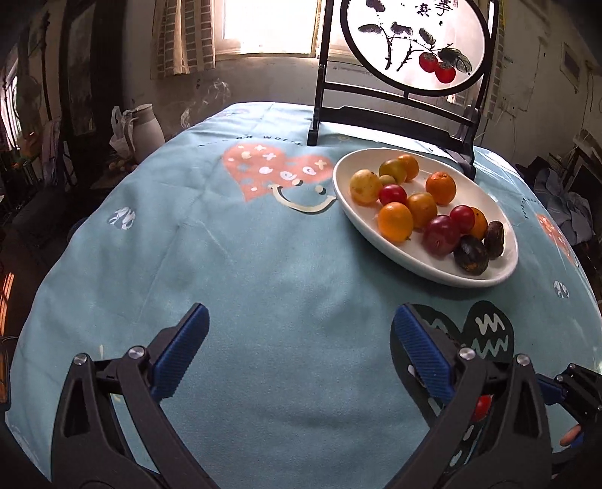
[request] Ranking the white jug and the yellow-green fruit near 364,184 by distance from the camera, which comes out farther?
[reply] white jug
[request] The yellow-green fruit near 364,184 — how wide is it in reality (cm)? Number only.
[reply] 3
